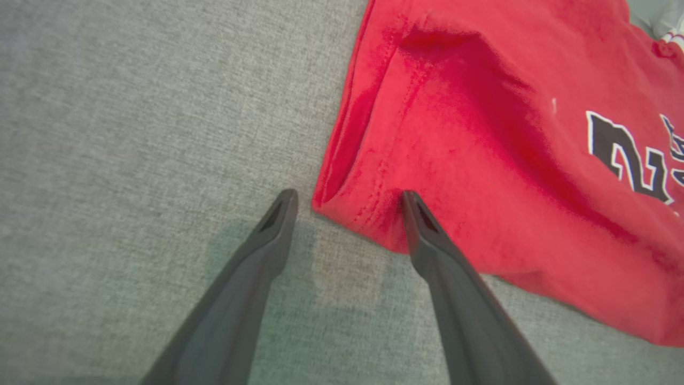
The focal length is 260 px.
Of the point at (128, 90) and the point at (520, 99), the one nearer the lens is the point at (128, 90).
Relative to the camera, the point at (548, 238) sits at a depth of 12 cm.
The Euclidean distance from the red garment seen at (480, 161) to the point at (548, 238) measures 5 cm.
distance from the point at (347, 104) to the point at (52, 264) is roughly 12 cm
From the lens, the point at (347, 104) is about 11 cm away.
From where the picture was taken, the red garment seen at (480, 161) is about 12 cm away.
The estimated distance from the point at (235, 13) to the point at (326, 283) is 11 cm.
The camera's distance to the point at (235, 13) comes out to 10 cm.
